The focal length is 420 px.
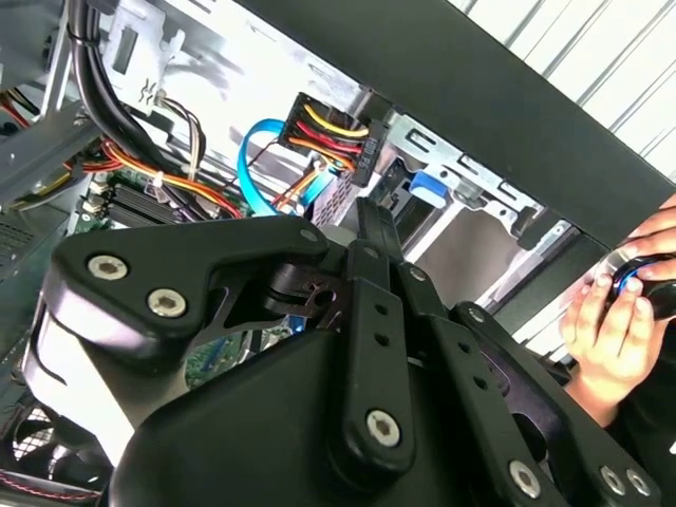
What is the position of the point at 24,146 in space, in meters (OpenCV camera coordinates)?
(-0.153, -0.051, 0.203)

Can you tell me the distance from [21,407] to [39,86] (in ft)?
0.847

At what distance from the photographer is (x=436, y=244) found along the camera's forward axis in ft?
1.045

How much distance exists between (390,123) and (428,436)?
0.116 metres

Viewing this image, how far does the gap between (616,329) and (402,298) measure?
0.374 m

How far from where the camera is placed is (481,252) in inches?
9.96

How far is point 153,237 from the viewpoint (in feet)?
0.274

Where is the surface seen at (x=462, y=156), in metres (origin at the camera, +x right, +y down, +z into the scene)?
(0.049, -0.037, 0.165)

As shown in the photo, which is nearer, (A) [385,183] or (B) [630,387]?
(A) [385,183]

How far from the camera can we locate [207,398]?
0.208ft

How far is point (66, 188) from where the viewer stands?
0.324 m

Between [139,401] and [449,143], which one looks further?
[449,143]

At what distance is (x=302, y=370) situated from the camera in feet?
0.253

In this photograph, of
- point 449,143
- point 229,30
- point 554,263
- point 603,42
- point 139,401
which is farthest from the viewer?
point 603,42

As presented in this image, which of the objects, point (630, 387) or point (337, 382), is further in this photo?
point (630, 387)

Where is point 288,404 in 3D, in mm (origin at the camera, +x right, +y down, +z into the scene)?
(-8, 25, 69)

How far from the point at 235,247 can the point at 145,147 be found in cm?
17.5

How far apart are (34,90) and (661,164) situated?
19.65 inches

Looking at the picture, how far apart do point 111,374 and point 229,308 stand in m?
0.038

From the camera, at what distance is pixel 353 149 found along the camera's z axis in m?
0.156

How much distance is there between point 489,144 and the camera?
158 millimetres

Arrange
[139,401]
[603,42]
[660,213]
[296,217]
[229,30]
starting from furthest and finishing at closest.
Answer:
[660,213] > [603,42] > [229,30] > [296,217] > [139,401]

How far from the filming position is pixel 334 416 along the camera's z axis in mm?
67
